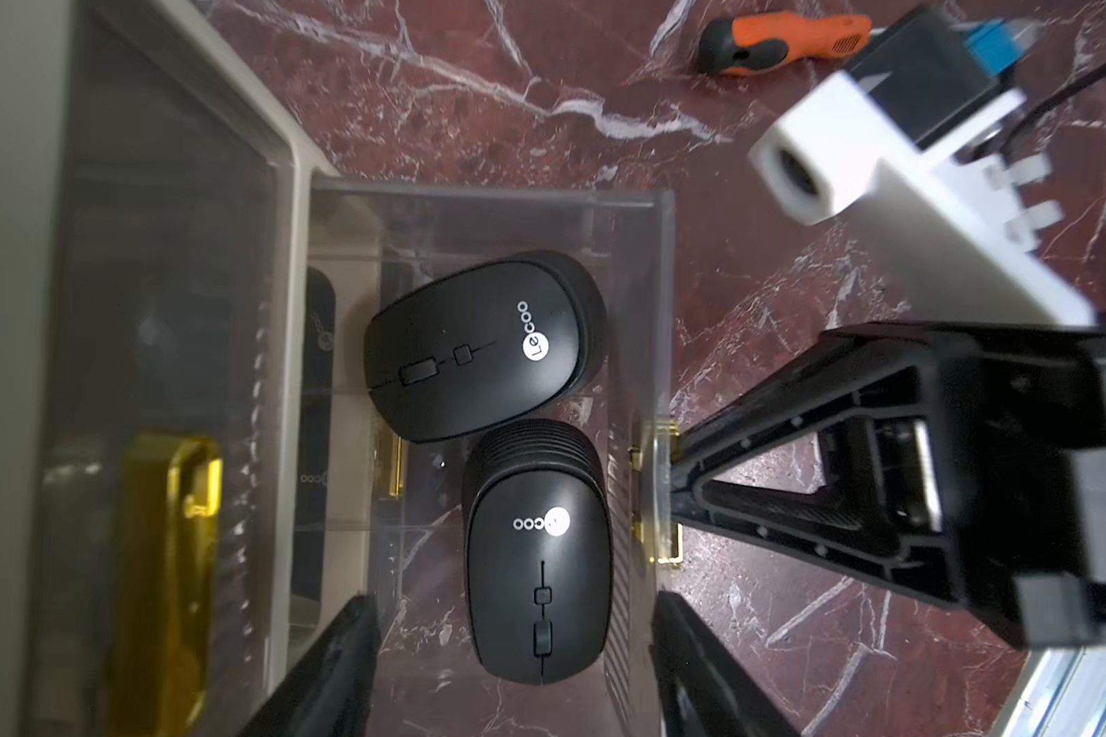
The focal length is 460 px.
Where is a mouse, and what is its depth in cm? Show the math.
Position in the image: (489, 343)
Endpoints: (369, 389), (603, 299)
Size in the image = sqrt((603 - 369)^2 + (389 - 299)^2) = 251 px
Physical size: about 9.8 cm
Distance from the camera = focal length * physical size / size in the image = 460 * 9.8 / 251 = 18.0 cm
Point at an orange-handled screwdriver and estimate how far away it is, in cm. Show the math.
Position in the image: (751, 45)
Endpoints: (698, 50), (871, 32)
Size in the image = sqrt((871 - 698)^2 + (50 - 32)^2) = 174 px
Physical size: about 10.6 cm
Distance from the camera = focal length * physical size / size in the image = 460 * 10.6 / 174 = 28.0 cm
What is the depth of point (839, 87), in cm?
12.4
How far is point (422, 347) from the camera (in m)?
0.178
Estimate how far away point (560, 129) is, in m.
0.297
